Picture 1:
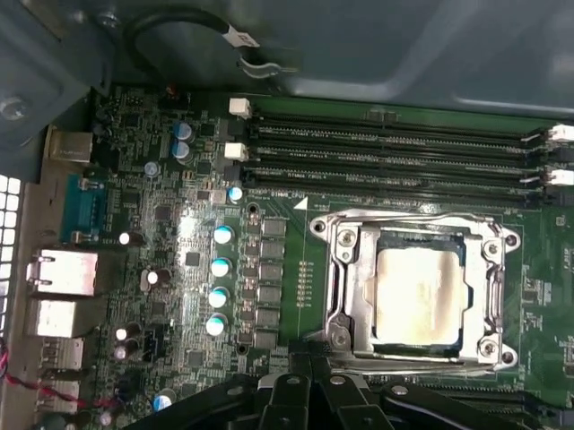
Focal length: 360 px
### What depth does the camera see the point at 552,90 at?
about 155 millimetres

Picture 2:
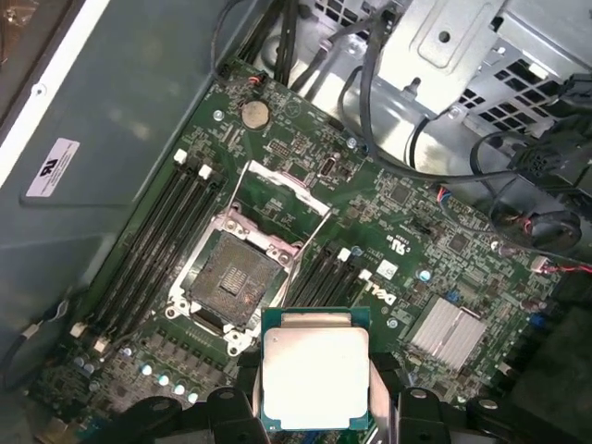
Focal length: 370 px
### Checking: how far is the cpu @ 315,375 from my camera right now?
about 144 millimetres

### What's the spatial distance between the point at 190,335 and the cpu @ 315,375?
about 167 millimetres

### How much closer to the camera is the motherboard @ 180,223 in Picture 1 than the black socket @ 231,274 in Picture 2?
107 millimetres

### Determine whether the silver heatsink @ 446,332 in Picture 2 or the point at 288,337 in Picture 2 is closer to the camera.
the point at 288,337 in Picture 2

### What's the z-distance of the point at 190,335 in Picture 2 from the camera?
about 283 millimetres

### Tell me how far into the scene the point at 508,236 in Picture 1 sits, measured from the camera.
about 176 millimetres

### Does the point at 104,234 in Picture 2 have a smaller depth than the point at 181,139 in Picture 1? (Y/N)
N

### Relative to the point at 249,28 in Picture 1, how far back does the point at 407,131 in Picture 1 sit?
about 43 millimetres

